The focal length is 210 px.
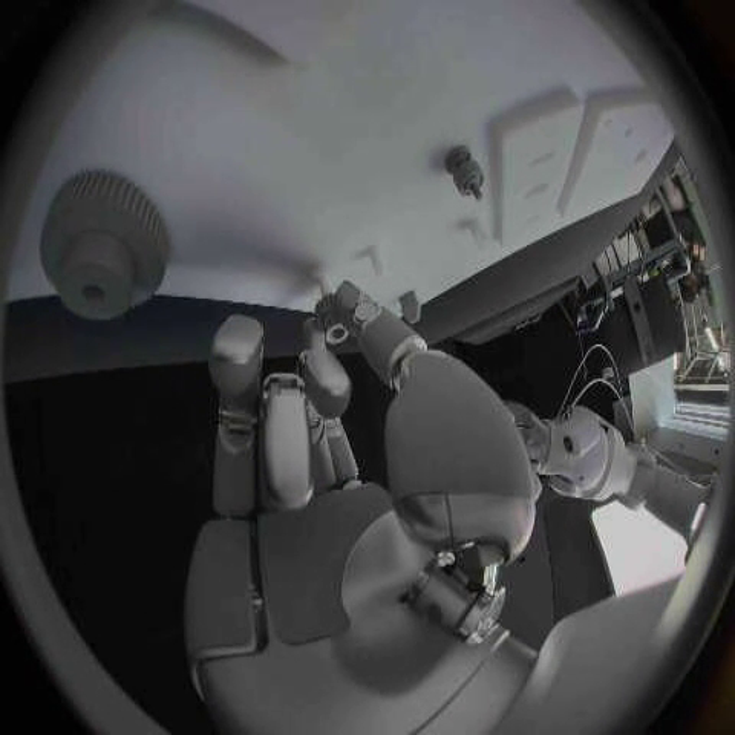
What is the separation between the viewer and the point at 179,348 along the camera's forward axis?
0.15m

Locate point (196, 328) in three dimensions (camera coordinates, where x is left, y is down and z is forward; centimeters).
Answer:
(13.6, -2.6, 13.9)

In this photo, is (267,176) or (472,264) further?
(472,264)

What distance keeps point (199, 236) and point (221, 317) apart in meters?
0.08

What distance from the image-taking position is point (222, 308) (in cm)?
13.3

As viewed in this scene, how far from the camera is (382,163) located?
2.87 inches

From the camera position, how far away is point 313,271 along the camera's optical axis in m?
0.13

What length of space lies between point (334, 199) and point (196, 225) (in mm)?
64

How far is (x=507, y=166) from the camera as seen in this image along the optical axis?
0.07 m

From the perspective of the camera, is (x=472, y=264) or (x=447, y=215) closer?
(x=447, y=215)

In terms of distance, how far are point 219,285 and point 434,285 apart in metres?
0.20

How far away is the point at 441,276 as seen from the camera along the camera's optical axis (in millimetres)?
200

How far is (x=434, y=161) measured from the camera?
0.248ft

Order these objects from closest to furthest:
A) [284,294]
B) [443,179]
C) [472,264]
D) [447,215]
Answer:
[443,179] → [447,215] → [284,294] → [472,264]

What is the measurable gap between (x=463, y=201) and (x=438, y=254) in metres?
0.06

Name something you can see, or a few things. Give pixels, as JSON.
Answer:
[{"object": "toothed gear", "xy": [104, 244]}]

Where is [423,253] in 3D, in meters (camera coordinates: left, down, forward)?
(-0.050, -0.073, 0.150)

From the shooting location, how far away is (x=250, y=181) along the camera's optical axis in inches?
2.43
